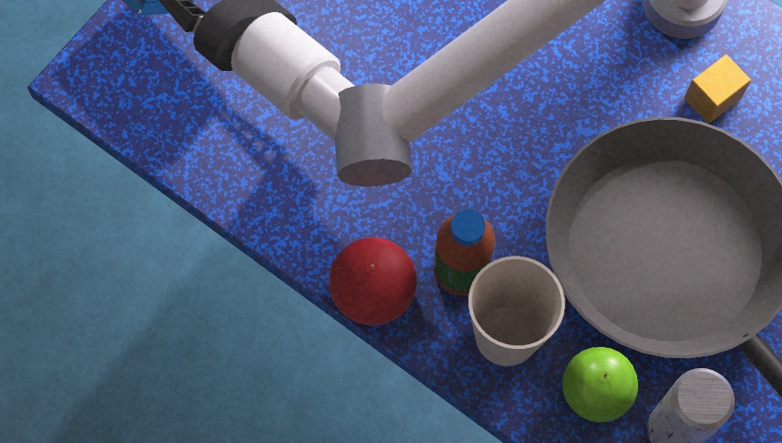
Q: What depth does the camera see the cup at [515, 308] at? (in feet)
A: In this image, the depth of the cup at [515, 308] is roughly 4.7 feet.
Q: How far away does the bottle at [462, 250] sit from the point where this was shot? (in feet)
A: The z-distance from the camera to the bottle at [462, 250] is 4.4 feet.
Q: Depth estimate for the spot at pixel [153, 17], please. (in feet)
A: The spot at pixel [153, 17] lies at roughly 5.0 feet from the camera.
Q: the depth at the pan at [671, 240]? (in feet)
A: The pan at [671, 240] is at a depth of 4.7 feet.
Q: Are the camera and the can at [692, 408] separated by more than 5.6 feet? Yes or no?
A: No.
